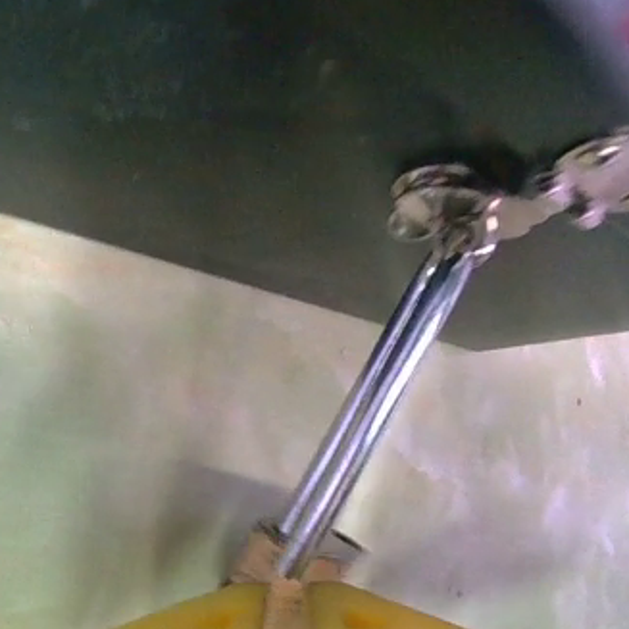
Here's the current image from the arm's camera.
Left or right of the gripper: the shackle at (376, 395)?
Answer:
Right.
